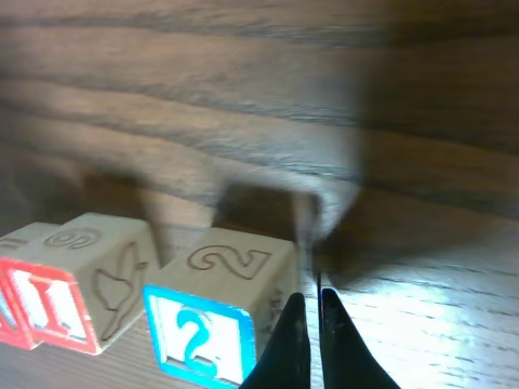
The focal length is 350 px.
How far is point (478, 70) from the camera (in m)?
0.07
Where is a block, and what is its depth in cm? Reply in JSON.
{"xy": [76, 273], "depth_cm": 9.4}
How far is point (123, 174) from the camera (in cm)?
11.4
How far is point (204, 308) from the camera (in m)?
0.08
